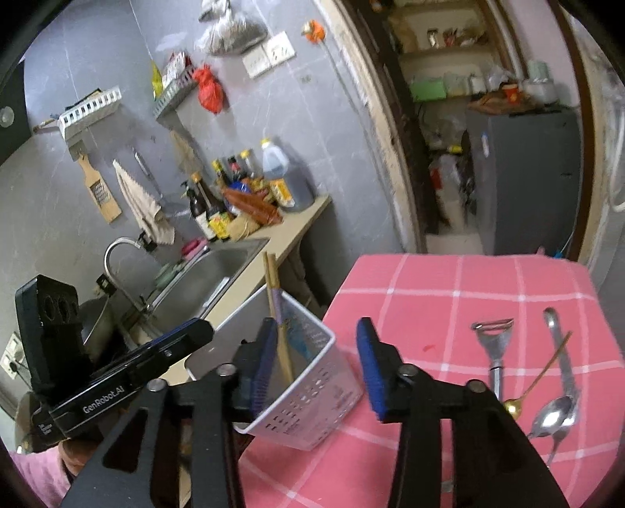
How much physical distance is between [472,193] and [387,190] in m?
1.08

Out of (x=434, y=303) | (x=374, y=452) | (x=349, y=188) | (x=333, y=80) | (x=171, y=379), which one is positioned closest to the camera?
(x=374, y=452)

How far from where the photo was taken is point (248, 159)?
78.1cm

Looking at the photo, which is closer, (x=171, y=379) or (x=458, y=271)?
(x=458, y=271)

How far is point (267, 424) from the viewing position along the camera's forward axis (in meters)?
0.16

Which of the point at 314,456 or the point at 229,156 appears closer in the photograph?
the point at 314,456

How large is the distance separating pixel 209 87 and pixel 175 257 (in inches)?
25.63

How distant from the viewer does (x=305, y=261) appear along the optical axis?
1063 mm

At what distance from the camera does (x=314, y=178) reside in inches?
29.58

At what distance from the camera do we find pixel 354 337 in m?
0.34

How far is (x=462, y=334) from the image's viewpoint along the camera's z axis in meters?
0.26

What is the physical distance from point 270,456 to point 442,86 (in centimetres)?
187.5

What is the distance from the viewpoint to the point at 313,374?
0.18m

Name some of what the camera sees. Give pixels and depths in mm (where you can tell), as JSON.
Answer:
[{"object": "peeler", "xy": [494, 351], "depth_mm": 213}, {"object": "white perforated basket", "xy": [308, 399], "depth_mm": 188}, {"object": "gold spoon", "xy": [516, 406]}, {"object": "blue-handled utensil", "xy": [296, 340], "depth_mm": 242}, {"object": "pink checked table", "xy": [449, 292], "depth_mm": 302}]

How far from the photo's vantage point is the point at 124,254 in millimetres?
670

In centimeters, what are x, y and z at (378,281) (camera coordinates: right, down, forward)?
(10.8, 2.9, 38.8)

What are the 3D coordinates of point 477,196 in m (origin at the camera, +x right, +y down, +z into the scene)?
(0.995, -0.410, 1.173)

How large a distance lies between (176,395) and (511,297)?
365mm
